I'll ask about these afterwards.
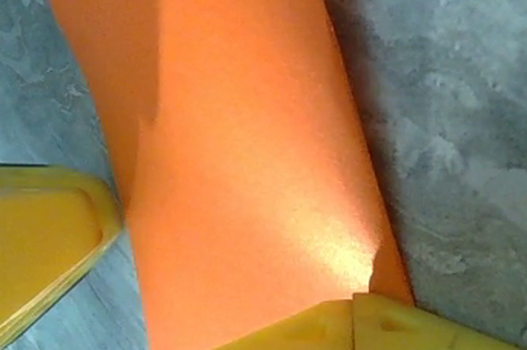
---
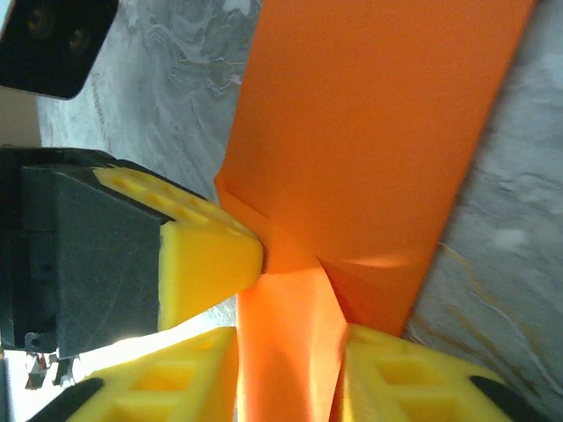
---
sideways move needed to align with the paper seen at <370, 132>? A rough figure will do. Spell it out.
one inch to the right
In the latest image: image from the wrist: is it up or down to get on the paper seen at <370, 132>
up
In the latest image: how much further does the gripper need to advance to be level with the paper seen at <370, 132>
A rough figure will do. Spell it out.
one inch
